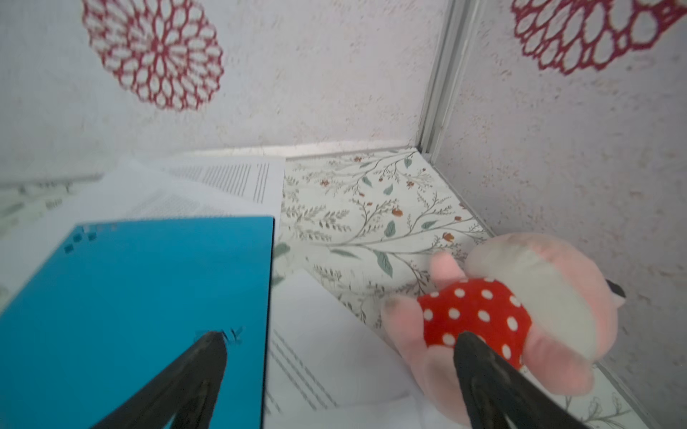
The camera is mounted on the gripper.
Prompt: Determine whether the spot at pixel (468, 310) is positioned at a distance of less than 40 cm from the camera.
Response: Yes.

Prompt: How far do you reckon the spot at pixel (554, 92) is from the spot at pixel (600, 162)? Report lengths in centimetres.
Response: 9.5

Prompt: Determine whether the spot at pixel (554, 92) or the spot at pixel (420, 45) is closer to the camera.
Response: spot at pixel (554, 92)

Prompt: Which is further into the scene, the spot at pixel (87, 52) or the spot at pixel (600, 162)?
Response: spot at pixel (87, 52)

